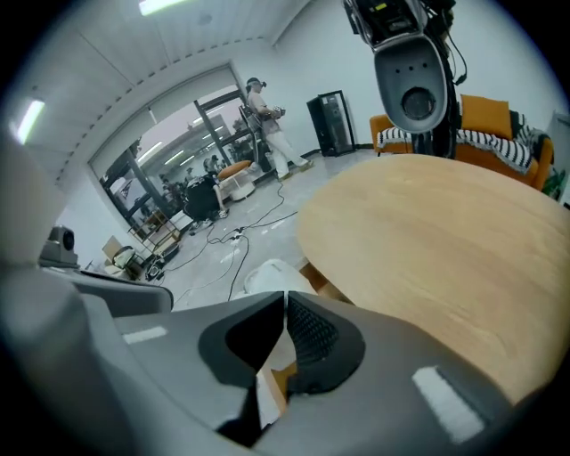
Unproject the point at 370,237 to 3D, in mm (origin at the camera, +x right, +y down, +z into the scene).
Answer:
(121, 16, 175)

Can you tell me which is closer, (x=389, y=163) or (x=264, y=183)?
(x=389, y=163)

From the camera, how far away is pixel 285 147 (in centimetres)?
178.8

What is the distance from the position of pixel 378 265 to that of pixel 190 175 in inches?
119.80

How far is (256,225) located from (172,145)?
96.11 inches

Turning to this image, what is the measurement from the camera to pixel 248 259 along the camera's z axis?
3.175 feet

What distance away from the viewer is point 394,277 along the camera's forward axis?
0.394 ft

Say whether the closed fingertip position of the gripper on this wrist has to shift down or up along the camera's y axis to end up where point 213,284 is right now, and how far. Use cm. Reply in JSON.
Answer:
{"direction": "down", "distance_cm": 39.0}

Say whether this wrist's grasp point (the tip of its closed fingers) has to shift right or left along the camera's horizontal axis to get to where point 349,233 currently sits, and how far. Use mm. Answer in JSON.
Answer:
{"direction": "right", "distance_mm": 104}

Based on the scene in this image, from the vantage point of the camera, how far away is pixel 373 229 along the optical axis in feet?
0.598

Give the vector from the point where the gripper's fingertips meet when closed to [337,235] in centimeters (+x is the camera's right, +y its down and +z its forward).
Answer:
(8.8, -3.8, 9.7)

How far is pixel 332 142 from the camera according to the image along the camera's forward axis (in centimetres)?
194.1

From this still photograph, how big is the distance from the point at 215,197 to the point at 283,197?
1.109m

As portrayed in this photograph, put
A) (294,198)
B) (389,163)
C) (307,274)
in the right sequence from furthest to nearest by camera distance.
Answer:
1. (294,198)
2. (389,163)
3. (307,274)

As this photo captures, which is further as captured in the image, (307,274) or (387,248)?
(307,274)

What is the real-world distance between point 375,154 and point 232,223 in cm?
215.7

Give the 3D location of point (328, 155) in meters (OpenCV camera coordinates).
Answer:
(0.766, -1.304, 2.257)

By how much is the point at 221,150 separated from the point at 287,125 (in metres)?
1.401

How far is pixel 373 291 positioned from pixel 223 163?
117.16 inches

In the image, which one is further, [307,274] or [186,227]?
[186,227]

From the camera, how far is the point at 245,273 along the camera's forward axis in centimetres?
86.1

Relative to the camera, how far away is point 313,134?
259.0cm

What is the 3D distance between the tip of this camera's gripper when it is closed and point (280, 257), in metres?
0.763

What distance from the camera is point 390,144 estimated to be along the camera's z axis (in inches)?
40.03

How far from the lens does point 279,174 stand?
6.888ft

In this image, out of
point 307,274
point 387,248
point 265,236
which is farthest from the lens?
point 265,236

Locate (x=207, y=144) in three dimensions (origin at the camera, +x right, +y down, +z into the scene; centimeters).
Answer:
(-151.6, -157.4, 215.2)
